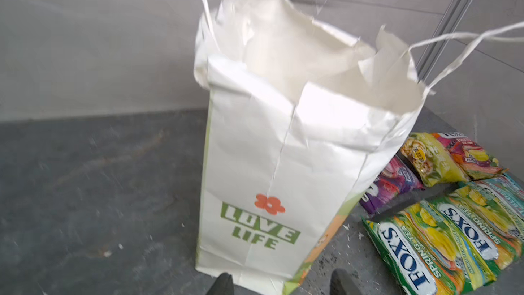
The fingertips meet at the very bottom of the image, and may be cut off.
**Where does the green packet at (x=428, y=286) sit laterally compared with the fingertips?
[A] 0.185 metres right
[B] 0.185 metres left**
A

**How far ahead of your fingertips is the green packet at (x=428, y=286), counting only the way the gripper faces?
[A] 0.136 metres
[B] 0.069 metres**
A

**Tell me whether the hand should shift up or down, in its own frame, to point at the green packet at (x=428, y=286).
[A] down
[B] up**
A

